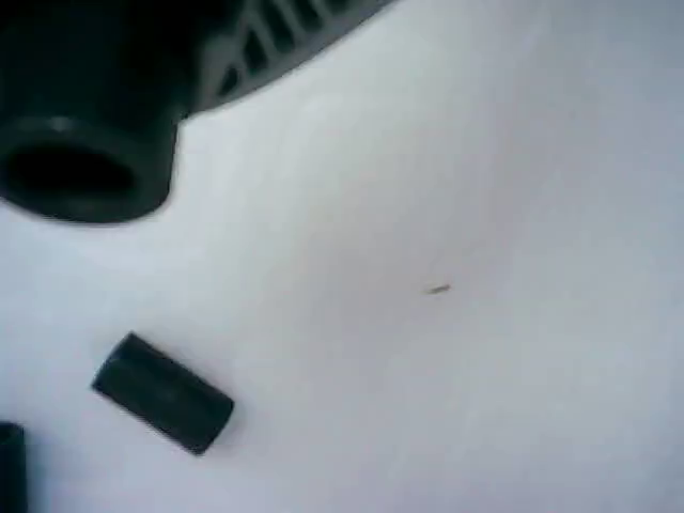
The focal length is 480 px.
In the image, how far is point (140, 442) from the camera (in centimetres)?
26.3

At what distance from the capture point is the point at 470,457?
27.3 centimetres

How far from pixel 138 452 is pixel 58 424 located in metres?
0.046

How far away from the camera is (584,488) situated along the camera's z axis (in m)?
0.273

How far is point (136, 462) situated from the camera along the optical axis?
260mm

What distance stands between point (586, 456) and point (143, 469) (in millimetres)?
246

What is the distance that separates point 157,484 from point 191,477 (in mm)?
18

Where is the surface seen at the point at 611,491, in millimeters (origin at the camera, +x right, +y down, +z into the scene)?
(156, 137, 273)

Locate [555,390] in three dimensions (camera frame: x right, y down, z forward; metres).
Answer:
(0.129, 0.083, 0.287)

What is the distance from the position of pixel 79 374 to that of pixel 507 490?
0.245 m

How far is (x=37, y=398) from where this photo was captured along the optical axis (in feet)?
0.869

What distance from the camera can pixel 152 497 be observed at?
0.256 metres

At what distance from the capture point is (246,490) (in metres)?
0.260

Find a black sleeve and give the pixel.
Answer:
(164, 394)

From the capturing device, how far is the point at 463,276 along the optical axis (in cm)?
30.3
